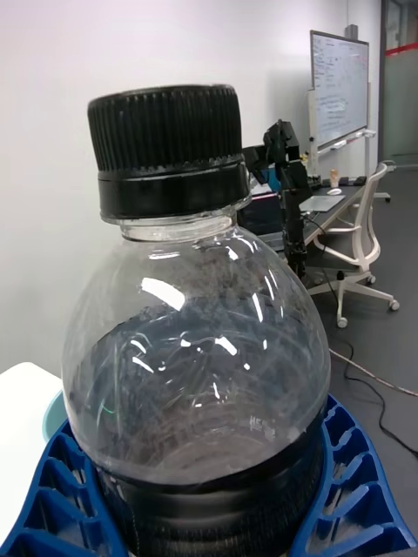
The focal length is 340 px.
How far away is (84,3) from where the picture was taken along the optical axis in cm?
148.9

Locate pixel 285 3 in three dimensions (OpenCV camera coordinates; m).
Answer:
(0.671, -2.326, 2.826)

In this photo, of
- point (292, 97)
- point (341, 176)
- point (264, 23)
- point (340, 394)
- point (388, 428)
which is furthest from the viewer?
point (341, 176)

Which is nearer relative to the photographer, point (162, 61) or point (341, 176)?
point (162, 61)

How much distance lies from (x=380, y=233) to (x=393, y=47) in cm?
397.4

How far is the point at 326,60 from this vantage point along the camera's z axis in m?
2.929

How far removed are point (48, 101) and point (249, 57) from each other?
5.650 feet

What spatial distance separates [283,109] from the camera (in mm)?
2992

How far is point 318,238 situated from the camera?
2.265 meters

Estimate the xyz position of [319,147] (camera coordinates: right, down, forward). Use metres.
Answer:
(1.018, -1.196, 3.035)

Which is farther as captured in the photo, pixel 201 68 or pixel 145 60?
pixel 201 68

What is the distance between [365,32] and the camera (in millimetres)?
4514

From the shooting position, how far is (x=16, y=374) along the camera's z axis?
0.890 m

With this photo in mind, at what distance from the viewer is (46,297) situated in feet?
5.023

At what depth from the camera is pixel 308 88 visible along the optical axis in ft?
10.996

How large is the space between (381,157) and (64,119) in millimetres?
6100

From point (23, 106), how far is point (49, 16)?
1.302 ft
